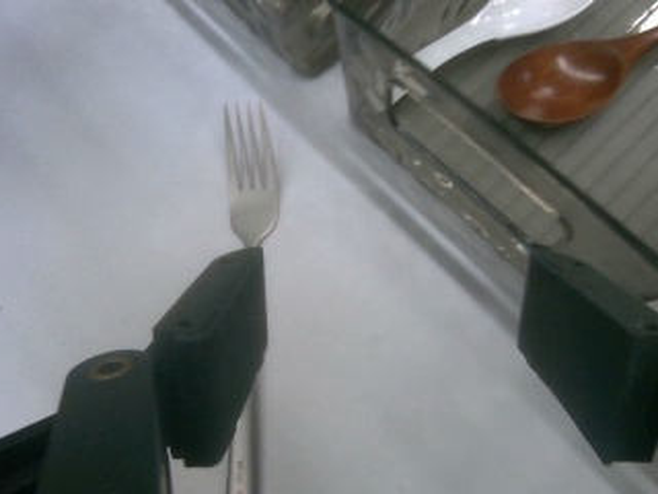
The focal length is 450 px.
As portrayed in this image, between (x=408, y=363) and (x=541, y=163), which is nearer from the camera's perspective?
(x=541, y=163)

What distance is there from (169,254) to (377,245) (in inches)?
3.88

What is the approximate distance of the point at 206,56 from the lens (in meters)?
0.249

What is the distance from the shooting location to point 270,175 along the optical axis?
0.729 feet

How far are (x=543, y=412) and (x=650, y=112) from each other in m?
0.152

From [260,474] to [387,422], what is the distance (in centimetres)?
5.6

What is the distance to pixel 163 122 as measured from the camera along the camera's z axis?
24.0 cm

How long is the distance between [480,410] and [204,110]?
19.7cm

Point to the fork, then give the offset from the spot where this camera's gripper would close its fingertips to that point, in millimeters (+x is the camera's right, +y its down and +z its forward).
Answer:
[251, 180], offset (-53, -39, 111)

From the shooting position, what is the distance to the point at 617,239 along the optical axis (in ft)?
0.389

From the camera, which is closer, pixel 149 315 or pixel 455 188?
pixel 455 188

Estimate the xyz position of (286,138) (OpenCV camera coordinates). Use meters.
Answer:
(-0.021, -0.055, 0.228)

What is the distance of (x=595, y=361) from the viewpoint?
0.072 m

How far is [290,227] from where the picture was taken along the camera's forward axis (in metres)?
0.213

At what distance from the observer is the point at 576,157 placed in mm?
204

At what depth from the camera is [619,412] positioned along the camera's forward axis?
0.067 metres

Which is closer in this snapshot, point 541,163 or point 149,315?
point 541,163

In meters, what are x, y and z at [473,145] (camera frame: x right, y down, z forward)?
(0.048, -0.034, 0.145)
